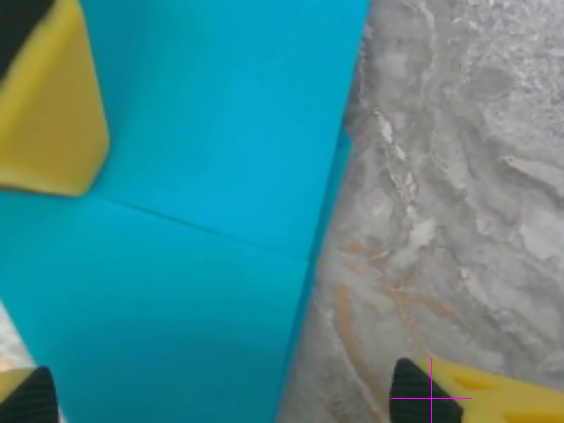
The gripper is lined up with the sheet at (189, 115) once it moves 8 mm left and 34 mm up.
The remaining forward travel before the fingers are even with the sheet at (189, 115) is 58 mm.
